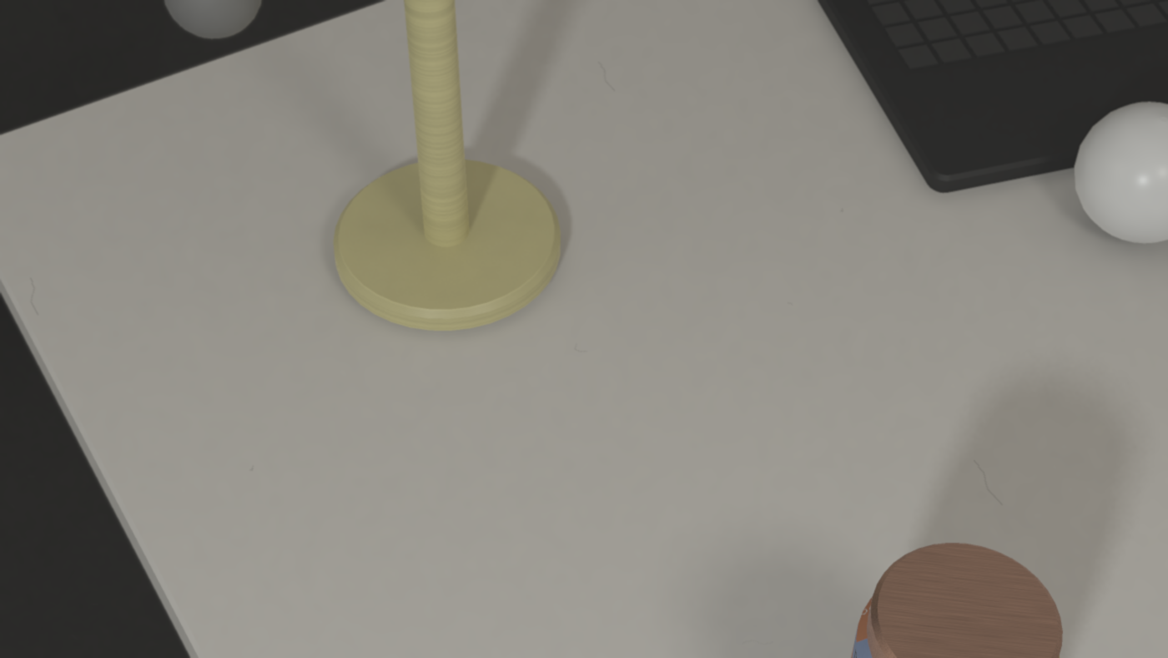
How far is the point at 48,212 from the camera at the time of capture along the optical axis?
88.0 cm

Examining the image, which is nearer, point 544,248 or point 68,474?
point 544,248

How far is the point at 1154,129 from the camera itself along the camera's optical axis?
82.4cm

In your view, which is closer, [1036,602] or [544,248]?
[1036,602]

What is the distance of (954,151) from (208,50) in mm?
1364

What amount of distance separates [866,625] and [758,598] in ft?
0.400

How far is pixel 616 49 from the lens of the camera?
0.966m

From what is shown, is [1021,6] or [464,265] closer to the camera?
[464,265]

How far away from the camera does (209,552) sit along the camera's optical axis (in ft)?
2.438

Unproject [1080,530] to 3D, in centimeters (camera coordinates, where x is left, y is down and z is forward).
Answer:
(-20.9, 8.5, 75.2)

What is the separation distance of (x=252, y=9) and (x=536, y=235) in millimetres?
170

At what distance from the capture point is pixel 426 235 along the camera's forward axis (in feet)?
2.775

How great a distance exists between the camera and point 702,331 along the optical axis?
828 millimetres

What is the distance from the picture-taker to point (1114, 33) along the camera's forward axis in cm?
95.7

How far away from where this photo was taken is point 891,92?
92.4 cm

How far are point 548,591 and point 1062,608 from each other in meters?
0.209

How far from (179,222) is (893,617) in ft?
1.439

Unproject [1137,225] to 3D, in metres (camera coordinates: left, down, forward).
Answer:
(-0.258, -0.048, 0.833)

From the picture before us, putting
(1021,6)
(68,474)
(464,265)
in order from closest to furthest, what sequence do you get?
(464,265), (1021,6), (68,474)

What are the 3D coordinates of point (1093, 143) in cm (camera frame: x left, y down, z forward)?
(-23.9, -8.7, 84.1)

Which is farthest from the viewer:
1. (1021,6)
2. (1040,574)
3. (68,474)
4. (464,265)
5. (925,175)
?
(68,474)

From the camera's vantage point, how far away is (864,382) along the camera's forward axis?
80.7 cm

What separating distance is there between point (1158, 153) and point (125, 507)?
0.487m
